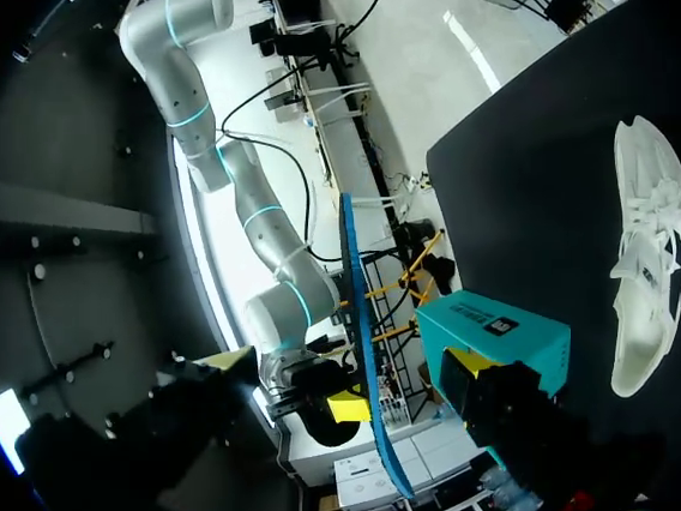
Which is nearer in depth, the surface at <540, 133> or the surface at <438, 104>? surface at <540, 133>
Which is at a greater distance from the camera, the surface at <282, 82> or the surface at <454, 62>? surface at <282, 82>
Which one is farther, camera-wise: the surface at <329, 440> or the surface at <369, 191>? surface at <369, 191>
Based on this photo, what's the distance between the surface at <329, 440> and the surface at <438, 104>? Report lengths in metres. 1.96
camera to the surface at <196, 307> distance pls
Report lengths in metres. 2.80
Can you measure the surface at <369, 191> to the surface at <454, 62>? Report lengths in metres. 2.14
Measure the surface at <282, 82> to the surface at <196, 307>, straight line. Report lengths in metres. 3.29
